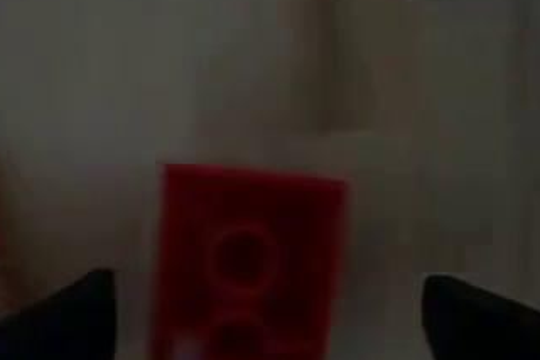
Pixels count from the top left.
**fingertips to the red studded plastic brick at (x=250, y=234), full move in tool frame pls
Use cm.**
0.6 centimeters to the left, 1.8 centimeters up and 1.1 centimeters back from the fingertips.

